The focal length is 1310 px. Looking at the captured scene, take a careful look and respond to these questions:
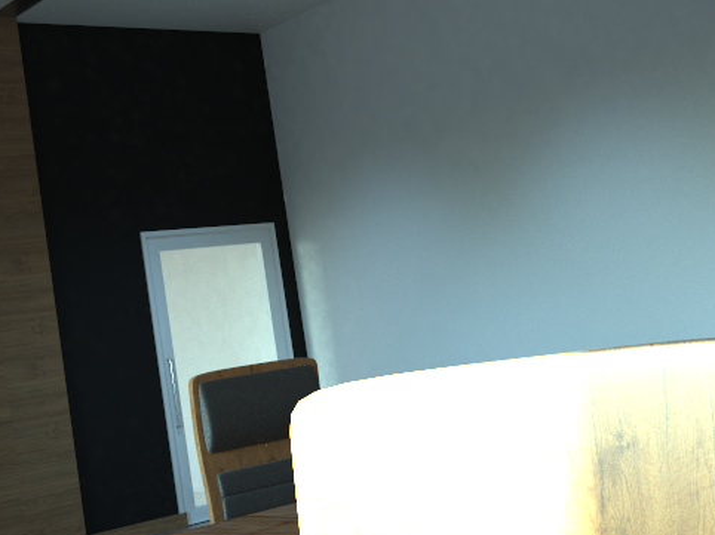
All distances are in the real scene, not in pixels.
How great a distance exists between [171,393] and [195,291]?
803 millimetres

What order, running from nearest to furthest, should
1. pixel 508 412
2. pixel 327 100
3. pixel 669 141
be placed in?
1. pixel 508 412
2. pixel 669 141
3. pixel 327 100

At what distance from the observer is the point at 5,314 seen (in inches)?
350

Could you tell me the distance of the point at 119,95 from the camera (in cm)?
978

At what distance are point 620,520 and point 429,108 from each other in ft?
28.4

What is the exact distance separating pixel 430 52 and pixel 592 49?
57.8 inches

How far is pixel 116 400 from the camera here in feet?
30.9

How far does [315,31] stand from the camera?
33.2 ft

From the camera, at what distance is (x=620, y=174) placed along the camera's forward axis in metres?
7.93

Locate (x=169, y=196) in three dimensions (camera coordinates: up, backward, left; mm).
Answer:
(536, -9926, 1402)

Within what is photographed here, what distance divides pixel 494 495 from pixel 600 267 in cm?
756

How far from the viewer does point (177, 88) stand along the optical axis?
33.1 ft

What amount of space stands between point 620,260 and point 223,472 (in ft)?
16.4

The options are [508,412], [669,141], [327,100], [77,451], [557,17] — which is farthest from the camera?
[327,100]

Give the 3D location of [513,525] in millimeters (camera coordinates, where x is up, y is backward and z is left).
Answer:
(-133, -675, -81)

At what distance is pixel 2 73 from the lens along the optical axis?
29.9ft

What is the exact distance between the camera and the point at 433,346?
9.36 m

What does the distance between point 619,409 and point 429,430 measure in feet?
0.45

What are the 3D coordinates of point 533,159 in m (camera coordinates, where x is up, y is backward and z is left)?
(0.70, -8.47, -1.14)

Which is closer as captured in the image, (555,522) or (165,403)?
(555,522)

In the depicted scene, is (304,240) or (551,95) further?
(304,240)

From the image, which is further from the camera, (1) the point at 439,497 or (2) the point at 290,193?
(2) the point at 290,193

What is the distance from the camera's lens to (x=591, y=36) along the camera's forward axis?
8.01 m
